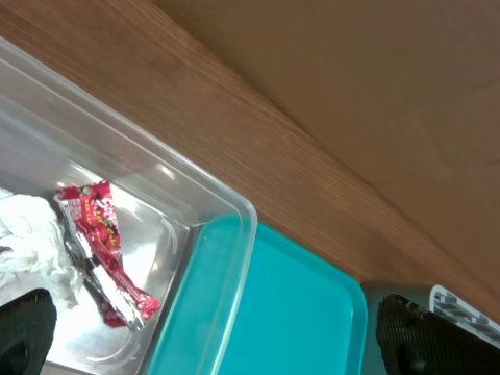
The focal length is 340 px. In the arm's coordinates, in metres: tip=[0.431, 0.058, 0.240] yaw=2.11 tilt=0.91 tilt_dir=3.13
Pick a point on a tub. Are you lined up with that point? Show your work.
Tub: pixel (301, 302)
Going straight down, the gripper lands at: (61, 291)
Offset right in the picture ≈ 0.297 m
Offset up in the picture ≈ -0.014 m
Picture right, in the arm's axes = (cos(yaw), sin(yaw)) = (cos(2.11), sin(2.11)) = (-0.513, 0.858)
Picture up, in the arm's axes = (-sin(yaw), cos(yaw)) = (-0.858, -0.513)
Move = offset right × picture right + offset up × picture up = 0.297 × (-0.513, 0.858) + (-0.014) × (-0.858, -0.513) = (-0.140, 0.262) m
New position = tip + move = (0.431, 0.058) + (-0.140, 0.262) = (0.291, 0.320) m
Length of the move = √((-0.140)² + 0.262²) = 0.297 m
Lined up (within 0.02 m)? 0.297 ≥ 0.02, so no
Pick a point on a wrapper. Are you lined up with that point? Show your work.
Wrapper: pixel (105, 250)
Going straight down, the gripper lands at: (61, 291)
Offset right in the picture ≈ 0.027 m
Offset up in the picture ≈ 0.034 m
Picture right, in the arm's axes = (cos(yaw), sin(yaw)) = (cos(2.11), sin(2.11)) = (-0.513, 0.858)
Picture up, in the arm's axes = (-sin(yaw), cos(yaw)) = (-0.858, -0.513)
Move = offset right × picture right + offset up × picture up = 0.027 × (-0.513, 0.858) + 0.034 × (-0.858, -0.513) = (-0.043, 0.006) m
New position = tip + move = (0.431, 0.058) + (-0.043, 0.006) = (0.388, 0.064) m
Length of the move = √((-0.043)² + 0.006²) = 0.043 m
Lined up (within 0.02 m)? 0.043 ≥ 0.02, so no
